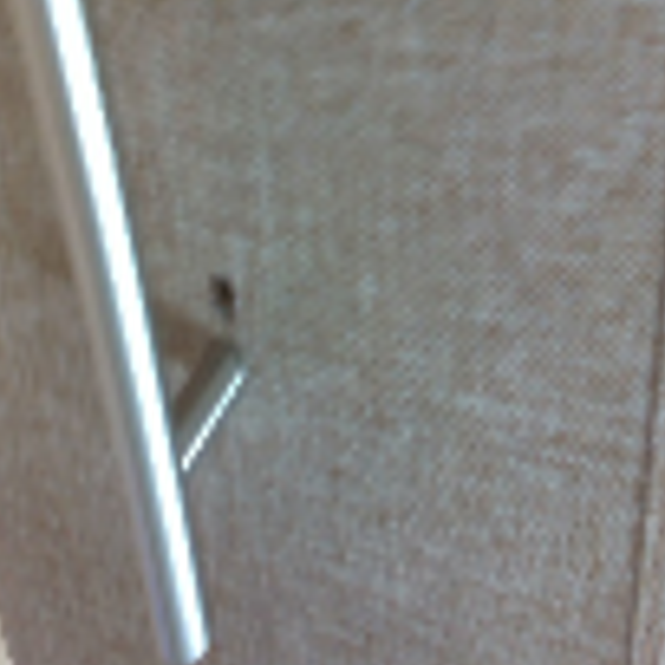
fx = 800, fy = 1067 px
[request] Need depth of the handle at (107,283) from the camera. I need it in millimetres. No need to be exact.
[reply] approximately 138 millimeters
[request] Determine whether the surface at (655,329) is positioned at a distance of less than 100 millimeters from the camera.
[reply] no
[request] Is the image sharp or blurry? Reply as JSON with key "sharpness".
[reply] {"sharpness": "blurry"}
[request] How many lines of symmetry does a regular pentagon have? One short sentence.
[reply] A regular pentagon has five lines of symmetry.
[request] Length of the straight line joining the handle at (107,283) and the surface at (120,622) (millimetres)? No need to be exact.
[reply] approximately 121 millimeters
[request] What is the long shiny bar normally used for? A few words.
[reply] Pulling something open
[request] Which is nearer to the camera, would you say: the surface at (120,622) or the surface at (407,485)?
[reply] the surface at (407,485)
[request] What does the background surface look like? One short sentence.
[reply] It is a greyish-brown surface with a woven, fabric-like texture.
